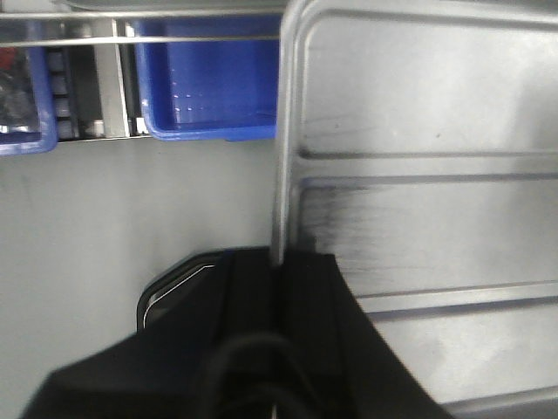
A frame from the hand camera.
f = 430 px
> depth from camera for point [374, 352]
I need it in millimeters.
about 77 millimeters
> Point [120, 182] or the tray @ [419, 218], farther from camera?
point [120, 182]
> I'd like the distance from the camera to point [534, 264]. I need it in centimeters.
about 15.8 centimeters
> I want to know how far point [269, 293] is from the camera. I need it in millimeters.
about 98 millimeters
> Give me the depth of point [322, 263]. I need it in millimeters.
about 112 millimeters
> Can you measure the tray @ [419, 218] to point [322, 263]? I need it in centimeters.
about 4.8 centimeters
